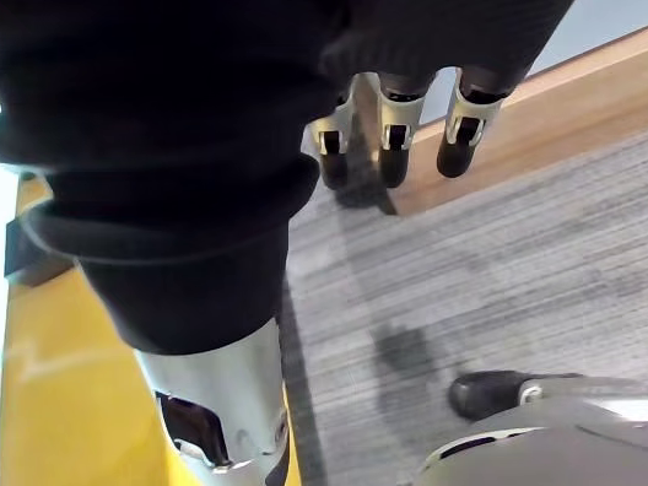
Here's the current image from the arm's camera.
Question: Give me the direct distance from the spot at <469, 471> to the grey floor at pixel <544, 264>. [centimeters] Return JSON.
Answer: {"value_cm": 53.2}

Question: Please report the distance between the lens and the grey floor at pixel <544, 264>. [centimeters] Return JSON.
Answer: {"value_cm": 57.8}

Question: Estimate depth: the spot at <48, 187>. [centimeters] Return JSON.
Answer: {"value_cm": 5.1}

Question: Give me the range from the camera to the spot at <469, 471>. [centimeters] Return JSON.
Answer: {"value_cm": 13.8}

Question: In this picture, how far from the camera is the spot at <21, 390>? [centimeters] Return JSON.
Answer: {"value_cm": 60.0}

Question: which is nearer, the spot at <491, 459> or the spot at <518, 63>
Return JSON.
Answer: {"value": "spot at <518, 63>"}

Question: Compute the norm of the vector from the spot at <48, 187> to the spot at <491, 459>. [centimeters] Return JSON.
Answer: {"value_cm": 16.4}

